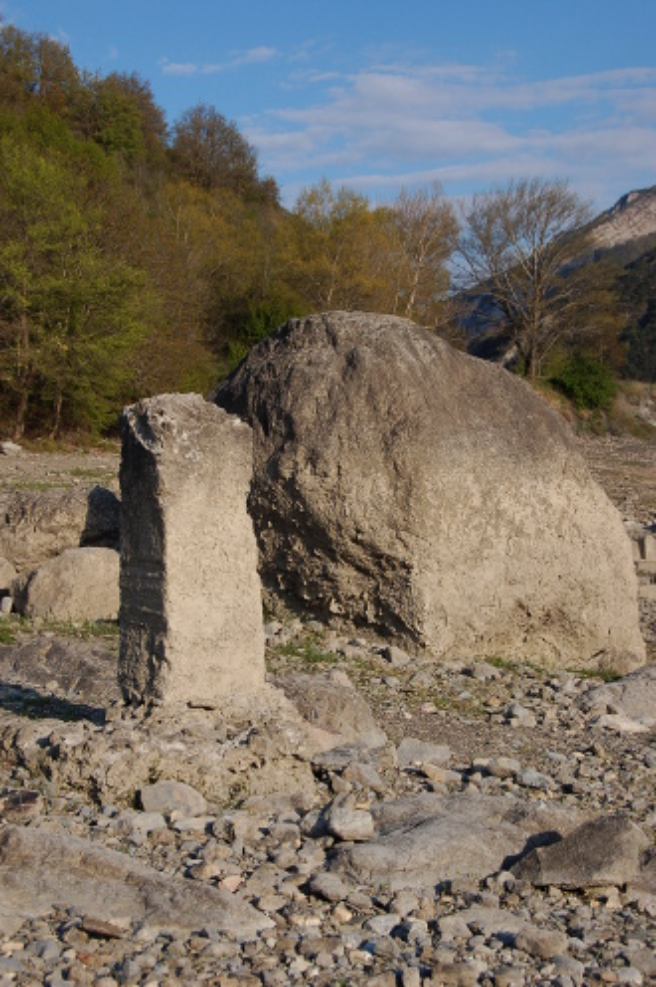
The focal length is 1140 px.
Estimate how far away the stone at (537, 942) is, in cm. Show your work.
Endpoints: (514, 938), (567, 947)
Real size ~ 18.2 cm
Apparent size = sqrt((567 - 514)**2 + (947 - 938)**2) = 54 px
Depth = focal length * real size / apparent size = 1140 * 18.2 / 54 = 384.2 cm
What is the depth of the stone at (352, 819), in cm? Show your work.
Endpoints: (325, 819), (373, 819)
Real size ~ 20.1 cm
Apparent size = 373 - 325 = 48 px
Depth = focal length * real size / apparent size = 1140 * 20.1 / 48 = 477.4 cm
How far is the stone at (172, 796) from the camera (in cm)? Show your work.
Endpoints: (137, 799), (205, 800)
Real size ~ 29.8 cm
Apparent size = sqrt((205 - 137)**2 + (800 - 799)**2) = 68 px
Depth = focal length * real size / apparent size = 1140 * 29.8 / 68 = 499.6 cm
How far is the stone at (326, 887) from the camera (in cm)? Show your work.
Endpoints: (308, 888), (348, 888)
Real size ~ 14.7 cm
Apparent size = 348 - 308 = 40 px
Depth = focal length * real size / apparent size = 1140 * 14.7 / 40 = 418.9 cm
